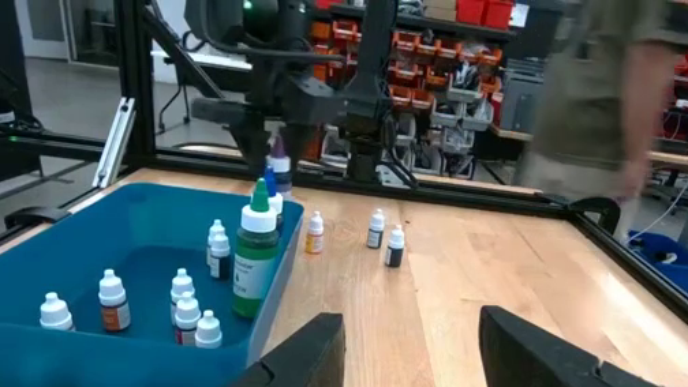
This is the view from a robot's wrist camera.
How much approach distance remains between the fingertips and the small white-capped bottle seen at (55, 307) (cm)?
The forward distance from the fingertips along the gripper's pointing direction to the small white-capped bottle seen at (55, 307) is 14.7 cm.
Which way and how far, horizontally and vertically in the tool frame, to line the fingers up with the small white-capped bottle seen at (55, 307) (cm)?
In the tool frame, pointing the fingers straight at the small white-capped bottle seen at (55, 307) calls for a shift of 20.9 cm to the left and 7.5 cm down.
